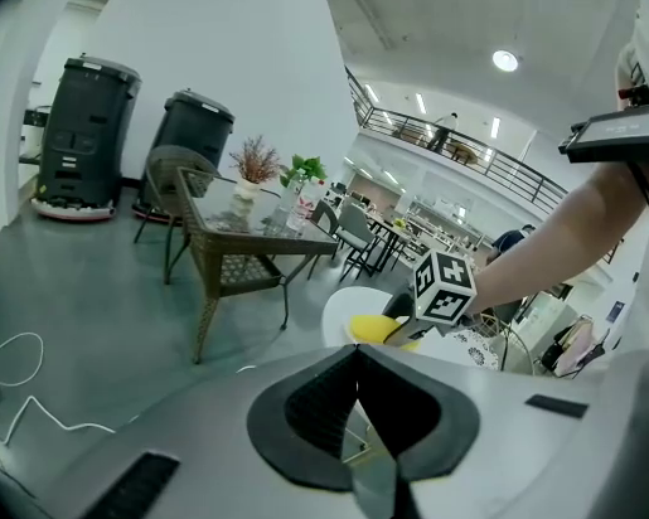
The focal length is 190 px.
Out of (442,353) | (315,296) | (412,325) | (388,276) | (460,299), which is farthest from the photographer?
(388,276)

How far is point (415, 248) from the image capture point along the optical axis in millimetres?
4480

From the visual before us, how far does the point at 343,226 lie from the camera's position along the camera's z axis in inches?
79.78

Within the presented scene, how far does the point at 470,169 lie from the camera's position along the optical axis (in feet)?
10.582

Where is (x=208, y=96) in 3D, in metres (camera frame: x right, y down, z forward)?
(-1.232, -1.604, 1.432)

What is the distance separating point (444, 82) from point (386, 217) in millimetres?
4584

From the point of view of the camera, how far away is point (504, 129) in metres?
3.082

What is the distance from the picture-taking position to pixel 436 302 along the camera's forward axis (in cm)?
22.6

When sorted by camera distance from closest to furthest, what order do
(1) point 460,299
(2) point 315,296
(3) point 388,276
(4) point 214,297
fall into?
1. (1) point 460,299
2. (4) point 214,297
3. (2) point 315,296
4. (3) point 388,276

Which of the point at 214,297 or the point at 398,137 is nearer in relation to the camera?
the point at 214,297

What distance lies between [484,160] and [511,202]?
4.191ft

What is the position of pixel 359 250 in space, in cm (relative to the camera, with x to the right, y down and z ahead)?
(37.7, -10.2, 201.9)

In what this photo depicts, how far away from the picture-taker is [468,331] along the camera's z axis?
2.590ft

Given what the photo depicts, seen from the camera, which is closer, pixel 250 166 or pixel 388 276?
pixel 250 166

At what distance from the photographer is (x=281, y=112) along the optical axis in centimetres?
207.1

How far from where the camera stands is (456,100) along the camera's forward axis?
3465 mm

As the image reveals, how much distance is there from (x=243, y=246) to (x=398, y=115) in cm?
608.0

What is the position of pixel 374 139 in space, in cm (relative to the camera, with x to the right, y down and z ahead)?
(133.1, -338.0, 463.2)

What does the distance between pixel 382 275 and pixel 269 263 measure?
2262mm

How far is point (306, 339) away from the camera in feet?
3.981

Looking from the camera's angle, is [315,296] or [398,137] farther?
[398,137]

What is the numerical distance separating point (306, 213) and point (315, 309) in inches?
37.19

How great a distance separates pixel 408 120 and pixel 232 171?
16.297 feet
